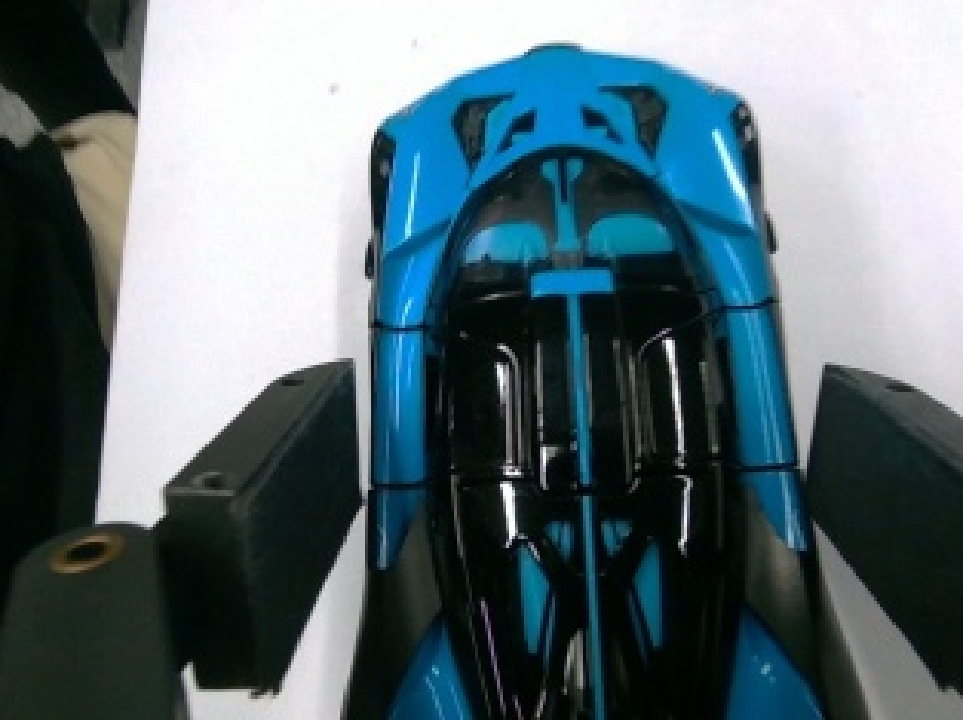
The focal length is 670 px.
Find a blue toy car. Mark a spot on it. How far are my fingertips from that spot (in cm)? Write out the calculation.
Where the fingertips would meet: pixel (570, 391), depth ≈ 11.2 cm
Blue toy car: pixel (593, 589), depth ≈ 7.2 cm
Forward = object depth − fingertip depth = 7.2 − 11.2 = -4.0 cm
Right of the fingertips ≈ -0.1 cm
Down from the fingertips ≈ 1.9 cm
Total distance = √(forward² + right² + down²) = √((-4.0)² + (-0.1)² + 1.9²) = 4.4 cm
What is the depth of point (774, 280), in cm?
9.0
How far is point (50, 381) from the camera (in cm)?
21.3
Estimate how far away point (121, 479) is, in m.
0.125
